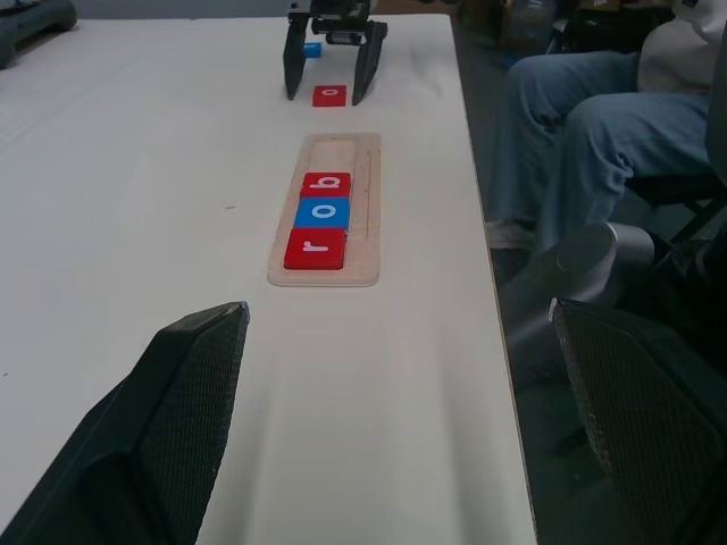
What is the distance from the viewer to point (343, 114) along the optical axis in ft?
1.188

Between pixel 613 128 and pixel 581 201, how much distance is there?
152 mm

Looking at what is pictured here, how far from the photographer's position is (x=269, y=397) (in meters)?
0.175

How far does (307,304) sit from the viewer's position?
211mm

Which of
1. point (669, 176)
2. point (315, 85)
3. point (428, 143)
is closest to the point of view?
point (428, 143)

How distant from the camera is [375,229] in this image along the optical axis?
247 millimetres

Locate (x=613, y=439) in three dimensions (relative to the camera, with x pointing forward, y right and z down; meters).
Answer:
(0.078, 0.045, 0.029)

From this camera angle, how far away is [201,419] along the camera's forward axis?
7.5 cm

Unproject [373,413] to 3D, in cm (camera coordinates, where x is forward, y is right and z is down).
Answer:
(16.9, 0.4, 5.2)

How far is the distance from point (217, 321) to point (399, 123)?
298mm

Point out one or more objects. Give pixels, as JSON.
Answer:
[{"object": "small blue block", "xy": [310, 49]}]

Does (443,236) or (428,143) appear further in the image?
(428,143)

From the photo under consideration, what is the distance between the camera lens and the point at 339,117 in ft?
1.177

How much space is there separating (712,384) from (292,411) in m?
0.136

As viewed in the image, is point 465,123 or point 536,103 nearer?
point 465,123

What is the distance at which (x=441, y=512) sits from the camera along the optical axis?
5.65 inches

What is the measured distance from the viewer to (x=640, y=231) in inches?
15.10

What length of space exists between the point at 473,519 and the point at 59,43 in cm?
65.8
